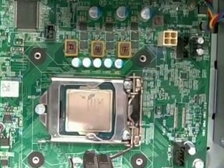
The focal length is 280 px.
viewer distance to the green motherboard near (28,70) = 0.198 meters.
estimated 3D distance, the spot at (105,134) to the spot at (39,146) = 0.049 meters.
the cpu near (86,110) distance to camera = 0.198 meters.
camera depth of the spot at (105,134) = 0.203 meters.
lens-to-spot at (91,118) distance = 0.199 meters.
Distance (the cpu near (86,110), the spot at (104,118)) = 0.013 meters.
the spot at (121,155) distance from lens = 0.211 meters.
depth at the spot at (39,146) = 0.203 meters.
